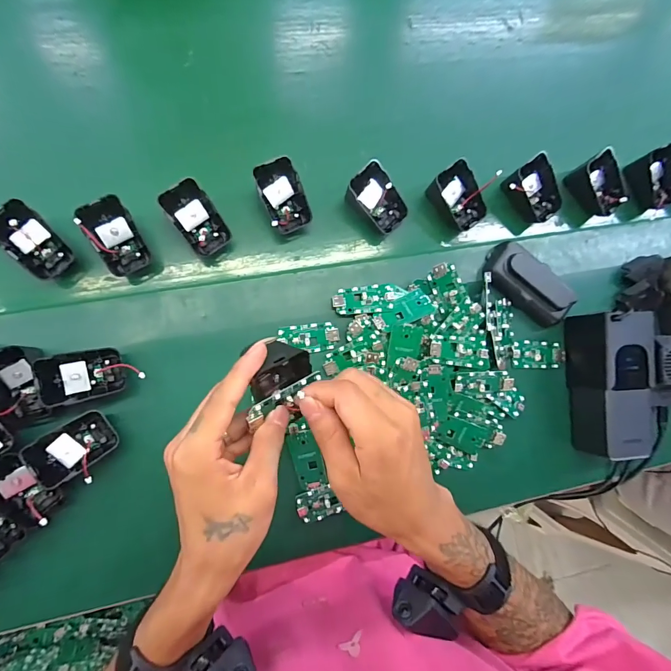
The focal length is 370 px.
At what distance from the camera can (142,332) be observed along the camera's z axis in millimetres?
369

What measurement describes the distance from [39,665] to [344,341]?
27.58 inches

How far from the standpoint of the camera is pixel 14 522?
321 mm

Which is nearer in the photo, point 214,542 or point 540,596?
point 214,542

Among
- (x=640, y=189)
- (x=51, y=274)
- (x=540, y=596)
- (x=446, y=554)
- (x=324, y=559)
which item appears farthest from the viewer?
(x=640, y=189)

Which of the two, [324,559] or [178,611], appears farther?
[324,559]

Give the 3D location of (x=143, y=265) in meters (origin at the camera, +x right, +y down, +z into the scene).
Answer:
(-0.195, -0.070, 0.376)

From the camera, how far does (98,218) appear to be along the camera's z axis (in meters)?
0.351

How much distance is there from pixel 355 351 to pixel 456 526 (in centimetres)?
18.6

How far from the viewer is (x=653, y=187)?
1.569 ft

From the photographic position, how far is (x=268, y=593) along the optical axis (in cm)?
37.8

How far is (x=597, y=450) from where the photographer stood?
0.417 meters

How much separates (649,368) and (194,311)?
0.478 m

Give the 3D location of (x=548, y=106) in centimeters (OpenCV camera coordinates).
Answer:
(29.4, -31.6, 55.3)

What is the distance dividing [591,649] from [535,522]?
104.0cm

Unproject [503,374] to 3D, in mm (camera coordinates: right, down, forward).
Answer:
(182, 43, 414)

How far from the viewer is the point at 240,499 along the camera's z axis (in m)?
0.224

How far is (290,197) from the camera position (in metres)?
0.401

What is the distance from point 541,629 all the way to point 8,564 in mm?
466

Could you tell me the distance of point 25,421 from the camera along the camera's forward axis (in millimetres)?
336

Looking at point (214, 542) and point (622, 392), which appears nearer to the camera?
point (214, 542)

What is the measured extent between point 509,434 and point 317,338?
24.6cm

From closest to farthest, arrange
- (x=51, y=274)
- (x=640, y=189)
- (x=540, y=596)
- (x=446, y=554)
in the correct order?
(x=446, y=554) → (x=540, y=596) → (x=51, y=274) → (x=640, y=189)
